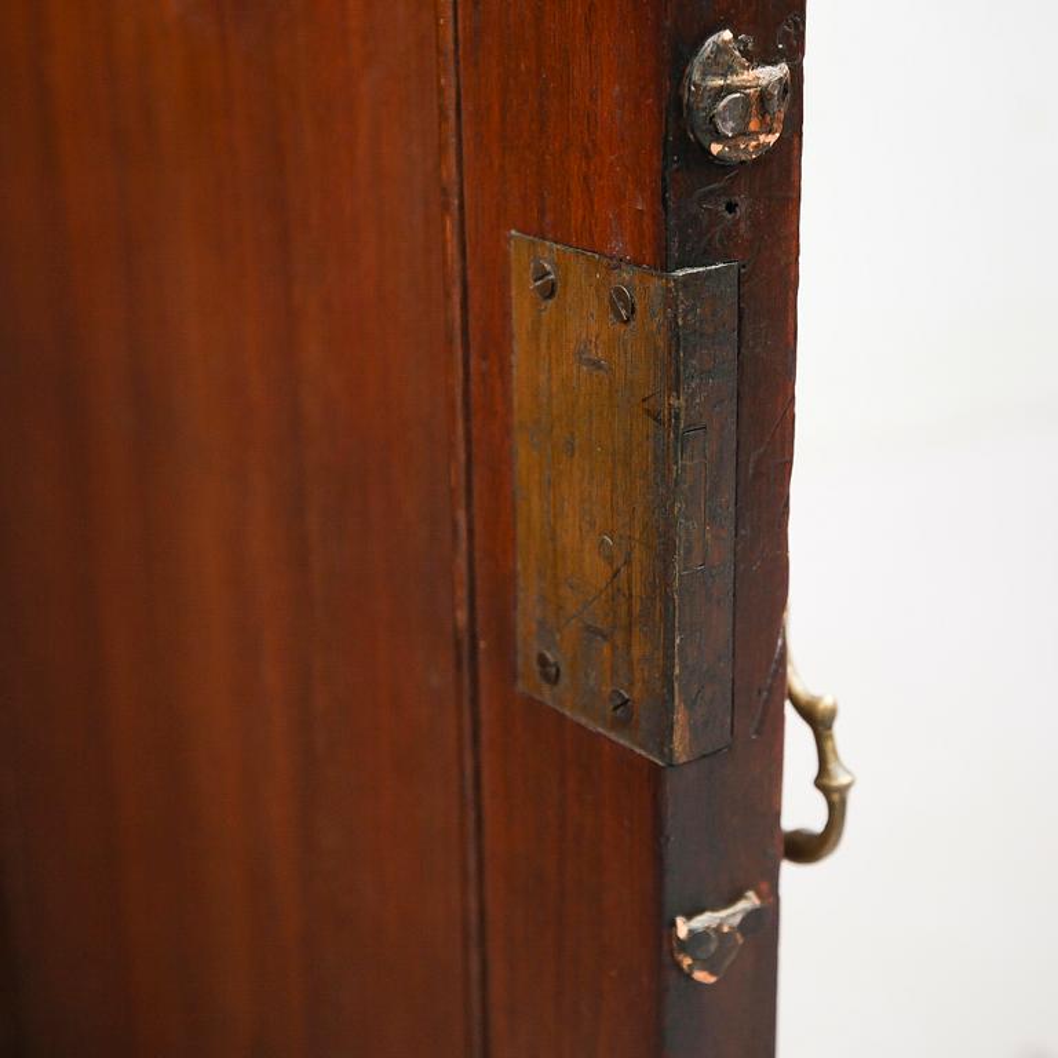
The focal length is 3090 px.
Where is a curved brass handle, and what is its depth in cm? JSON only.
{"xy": [825, 776], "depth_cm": 49.6}
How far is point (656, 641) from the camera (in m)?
0.438
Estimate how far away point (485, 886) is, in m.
0.496
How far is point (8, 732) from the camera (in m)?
0.631
